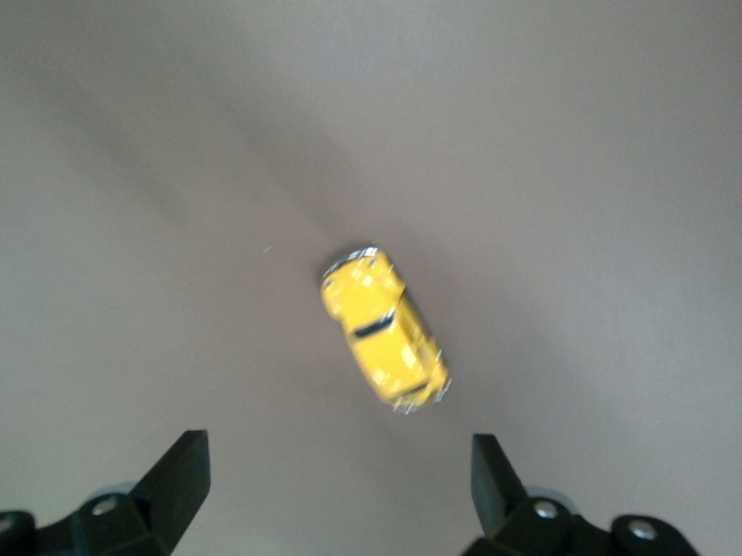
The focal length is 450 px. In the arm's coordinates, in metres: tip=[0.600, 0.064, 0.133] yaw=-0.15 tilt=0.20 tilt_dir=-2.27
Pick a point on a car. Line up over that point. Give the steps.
Car: pixel (400, 359)
Spot straight below the gripper: (373, 326)
Gap right in the image ≈ 0.016 m
Gap up in the image ≈ -0.021 m
Image right, in the arm's axes = (cos(yaw), sin(yaw)) = (cos(-0.15), sin(-0.15)) = (0.989, -0.149)
Image up, in the arm's axes = (-sin(yaw), cos(yaw)) = (0.149, 0.989)
Move = gap right * image right + gap up * image up = 0.016 * (0.989, -0.149) + (-0.021) * (0.149, 0.989) = (0.013, -0.023) m
Goal = tip + move = (0.600, 0.064) + (0.013, -0.023) = (0.613, 0.041) m
Length of the move = sqrt(0.013^2 + (-0.023)^2) = 0.026 m
Lined up already (within 0.02 m)? 0.026 >= 0.02, so no
